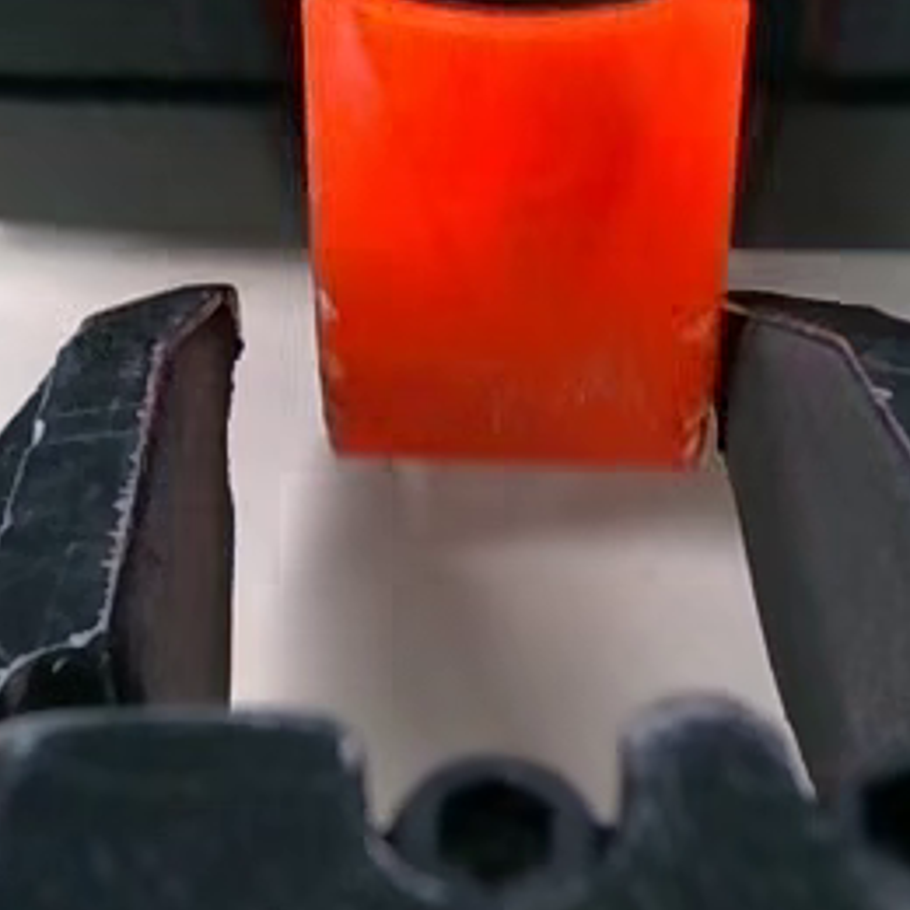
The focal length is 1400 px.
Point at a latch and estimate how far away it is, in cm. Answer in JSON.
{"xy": [526, 201], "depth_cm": 9.2}
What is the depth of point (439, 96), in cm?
8.8
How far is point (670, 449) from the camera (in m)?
0.103
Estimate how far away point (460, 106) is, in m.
0.088
